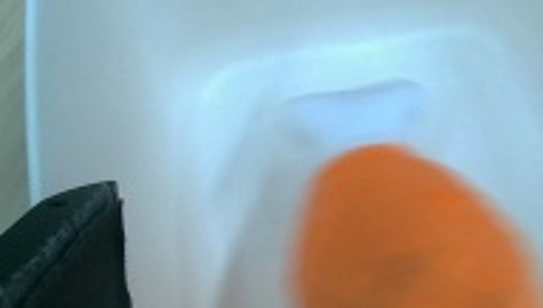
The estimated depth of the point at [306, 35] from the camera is 28 cm.
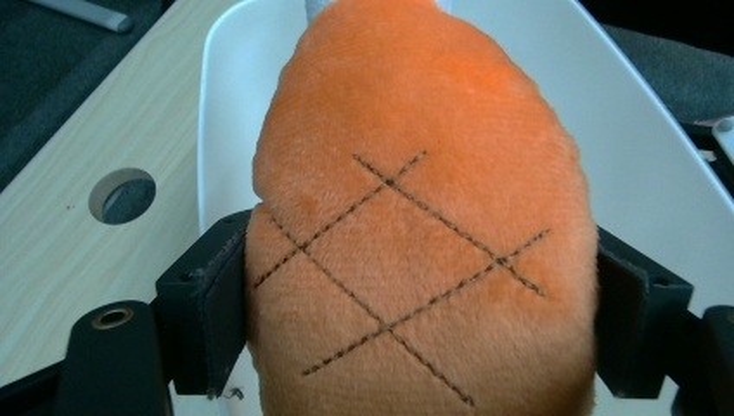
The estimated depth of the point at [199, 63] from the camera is 35 cm.
